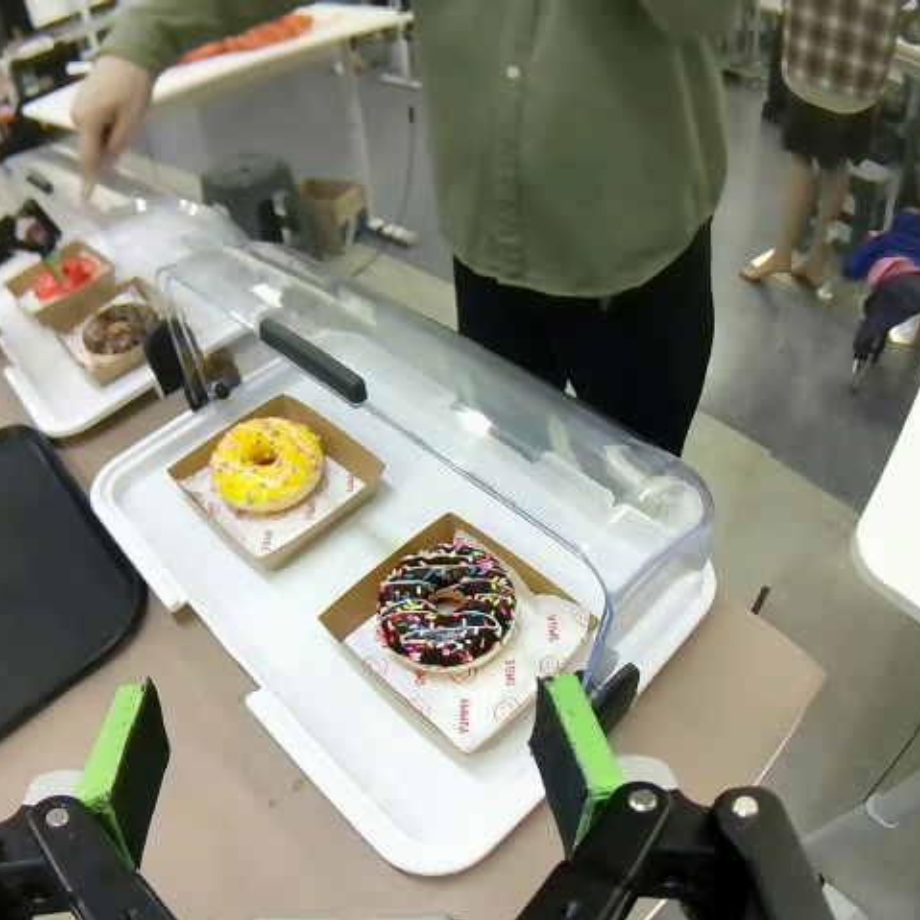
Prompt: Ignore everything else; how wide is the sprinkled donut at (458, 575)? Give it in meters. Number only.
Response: 0.092

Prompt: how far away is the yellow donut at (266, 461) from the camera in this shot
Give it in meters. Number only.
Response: 0.580

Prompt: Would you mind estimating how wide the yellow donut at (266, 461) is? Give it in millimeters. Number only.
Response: 90

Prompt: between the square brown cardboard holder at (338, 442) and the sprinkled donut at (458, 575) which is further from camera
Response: square brown cardboard holder

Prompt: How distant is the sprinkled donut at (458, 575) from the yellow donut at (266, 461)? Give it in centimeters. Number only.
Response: 20.6

